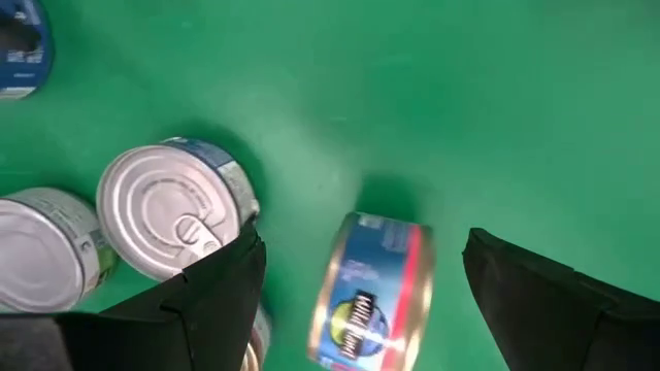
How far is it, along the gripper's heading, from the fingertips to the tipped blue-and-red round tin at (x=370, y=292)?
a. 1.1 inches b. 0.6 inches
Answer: b. 0.6 inches
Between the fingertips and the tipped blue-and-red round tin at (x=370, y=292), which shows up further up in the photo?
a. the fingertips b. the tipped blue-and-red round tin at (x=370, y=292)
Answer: a. the fingertips
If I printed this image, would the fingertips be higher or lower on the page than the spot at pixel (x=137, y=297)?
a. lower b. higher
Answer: b. higher
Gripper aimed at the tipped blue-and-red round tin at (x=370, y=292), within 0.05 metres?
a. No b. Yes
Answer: b. Yes
